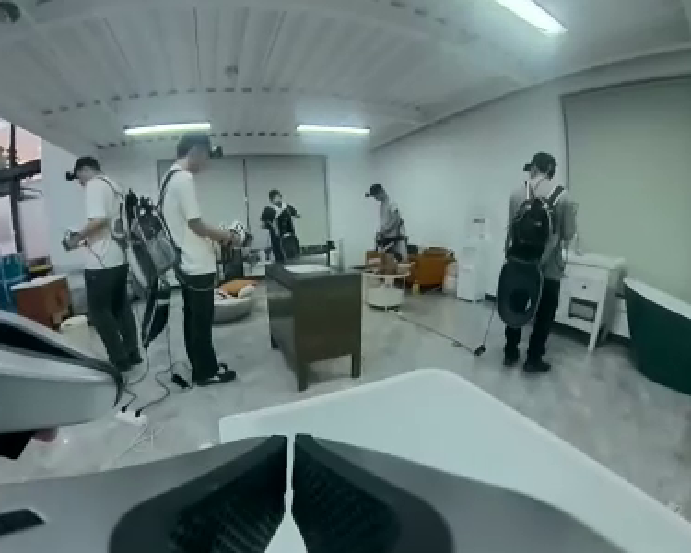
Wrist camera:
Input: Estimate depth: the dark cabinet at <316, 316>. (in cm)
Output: About 168.0 centimetres.
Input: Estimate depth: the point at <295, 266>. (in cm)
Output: About 211.7 centimetres.
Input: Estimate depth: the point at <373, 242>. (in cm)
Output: About 602.4 centimetres.
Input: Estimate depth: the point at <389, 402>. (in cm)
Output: About 82.1 centimetres.
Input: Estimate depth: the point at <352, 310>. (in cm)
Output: About 179.4 centimetres.
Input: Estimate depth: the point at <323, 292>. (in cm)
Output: About 168.0 centimetres.
